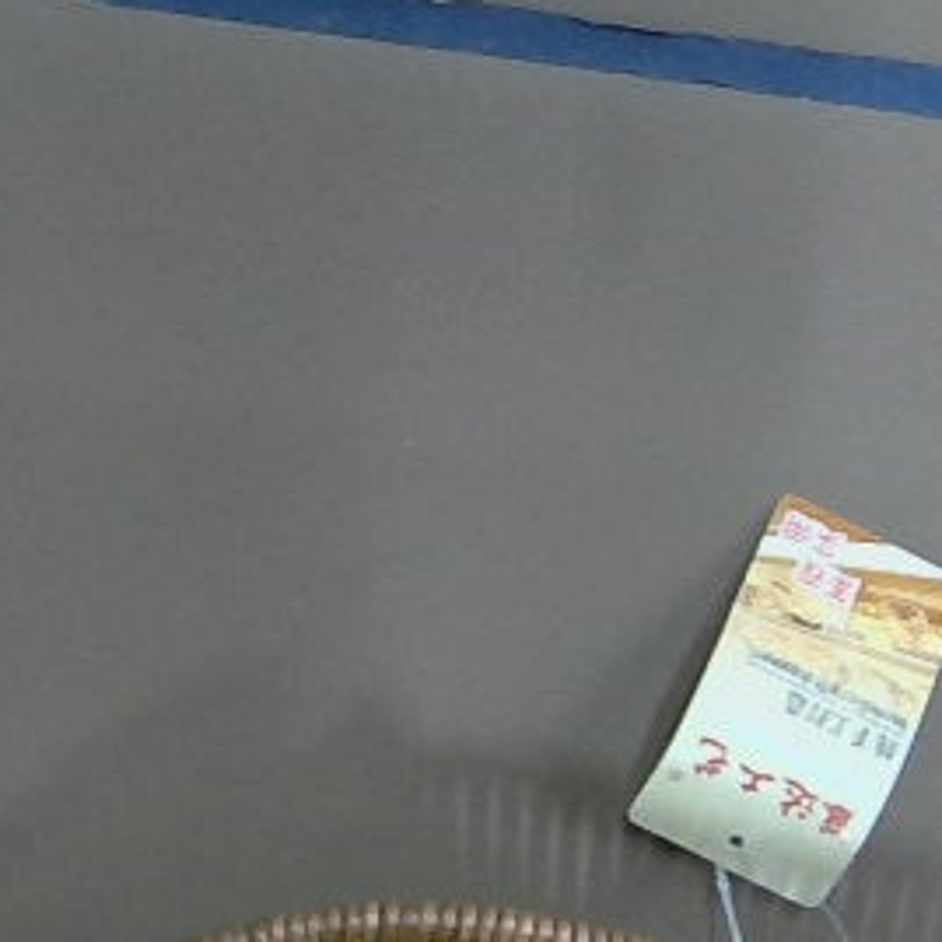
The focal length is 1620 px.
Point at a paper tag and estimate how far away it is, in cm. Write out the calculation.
Position in the image: (782, 761)
Opposite edges: (729, 866), (884, 544)
Size in pixels = √((884 − 729)² + (866 − 544)²) = 357 px
Real size ≈ 7.1 cm
Depth = focal length × real size / size in pixels = 1620 × 7.1 / 357 = 32.2 cm
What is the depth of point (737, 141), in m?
0.32
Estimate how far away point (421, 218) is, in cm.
32.0
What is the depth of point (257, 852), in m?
0.33
